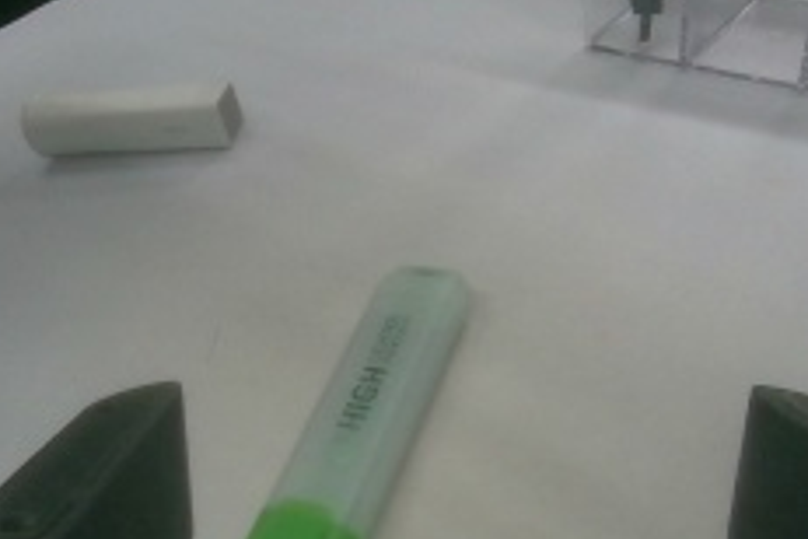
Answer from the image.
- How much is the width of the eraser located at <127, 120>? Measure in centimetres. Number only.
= 2.4
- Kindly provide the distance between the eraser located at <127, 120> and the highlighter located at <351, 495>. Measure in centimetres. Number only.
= 20.7
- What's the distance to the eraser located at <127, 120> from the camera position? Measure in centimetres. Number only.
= 30.0
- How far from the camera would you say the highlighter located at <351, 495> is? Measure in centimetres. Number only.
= 16.6
